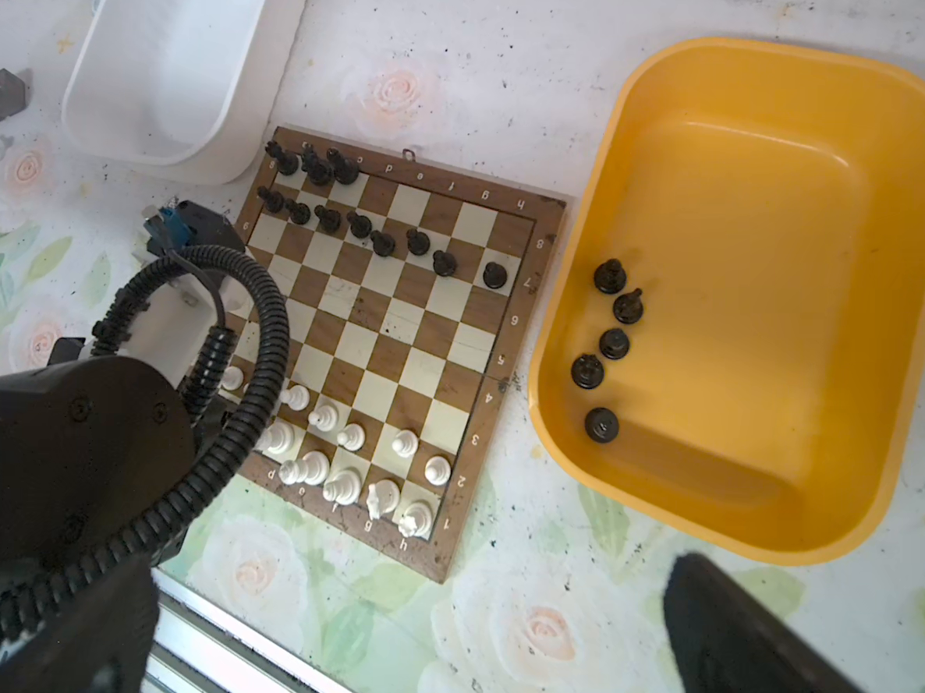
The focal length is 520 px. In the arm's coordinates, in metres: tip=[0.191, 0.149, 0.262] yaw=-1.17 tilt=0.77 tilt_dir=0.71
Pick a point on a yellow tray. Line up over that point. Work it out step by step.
Yellow tray: at (770, 55)
Going straight down, the gripper lands at: (519, 474)
Gap right in the image ≈ 0.153 m
Gap up in the image ≈ 0.212 m
Image right, in the arm's axes = (cos(yaw), sin(yaw)) = (cos(-1.17), sin(-1.17)) = (0.390, -0.921)
Image up, in the arm's axes = (-sin(yaw), cos(yaw)) = (0.921, 0.390)
Move = gap right × image right + gap up × image up = 0.153 × (0.390, -0.921) + 0.212 × (0.921, 0.390) = (0.255, -0.058) m
Target = tip + move = (0.191, 0.149) + (0.255, -0.058) = (0.446, 0.091) m
Distance to move = √(0.255² + (-0.058)²) = 0.262 m
Lined up before moving (within 0.02 m)? 0.262 ≥ 0.02, so no
